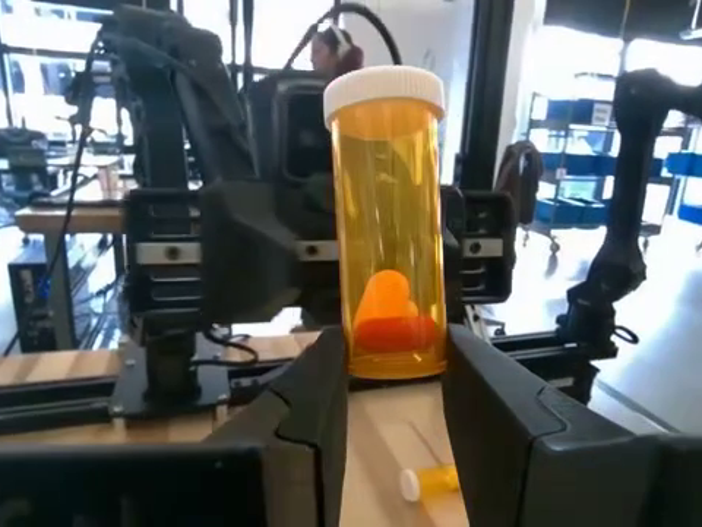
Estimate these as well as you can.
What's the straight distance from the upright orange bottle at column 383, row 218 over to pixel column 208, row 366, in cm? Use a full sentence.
The 3D distance between the upright orange bottle at column 383, row 218 and pixel column 208, row 366 comes to 53.6 centimeters.
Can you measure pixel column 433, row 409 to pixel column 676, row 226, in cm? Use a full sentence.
As the crow flies, pixel column 433, row 409 to pixel column 676, row 226 is 554.2 centimeters.
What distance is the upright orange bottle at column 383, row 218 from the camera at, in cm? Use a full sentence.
The upright orange bottle at column 383, row 218 appears at a camera distance of 9.7 centimeters.
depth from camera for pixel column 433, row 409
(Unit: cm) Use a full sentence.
In this image, the depth of pixel column 433, row 409 is roughly 57.1 centimeters.
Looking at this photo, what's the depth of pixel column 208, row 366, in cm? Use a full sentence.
Pixel column 208, row 366 sits 58.2 centimeters from the camera.
